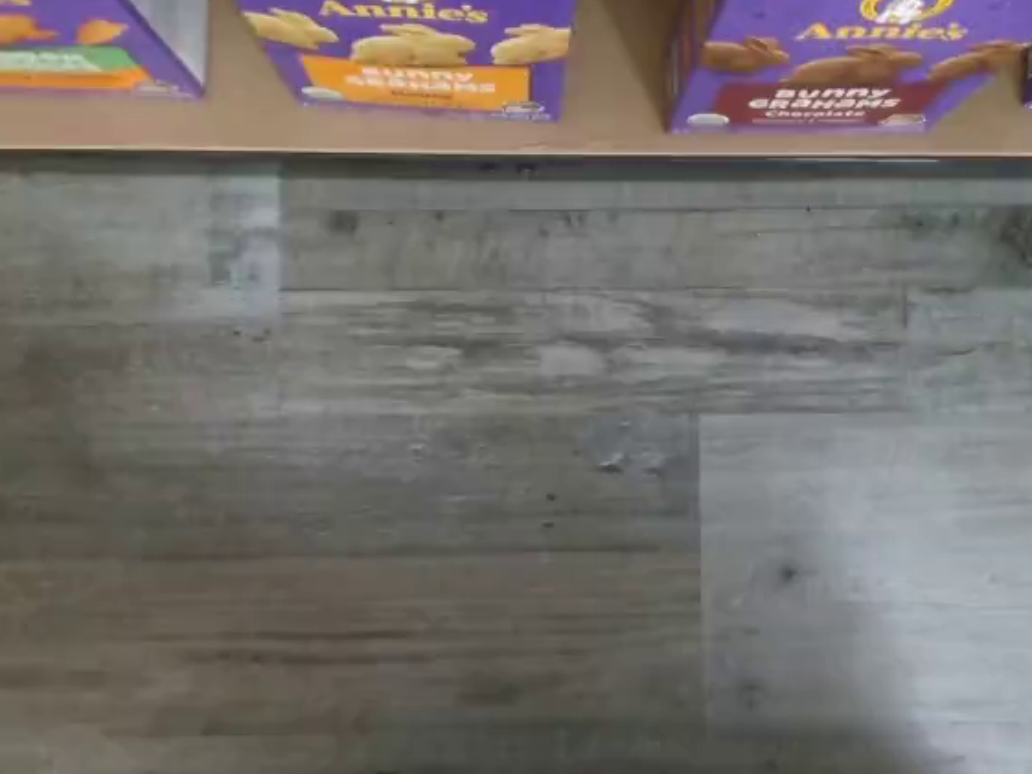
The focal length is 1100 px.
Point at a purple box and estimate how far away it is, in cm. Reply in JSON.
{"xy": [470, 45], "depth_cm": 48.1}
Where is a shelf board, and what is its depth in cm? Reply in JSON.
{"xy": [249, 114], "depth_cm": 58.8}
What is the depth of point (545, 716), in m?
0.652
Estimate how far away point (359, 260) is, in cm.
65.7
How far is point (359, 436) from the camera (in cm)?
65.3
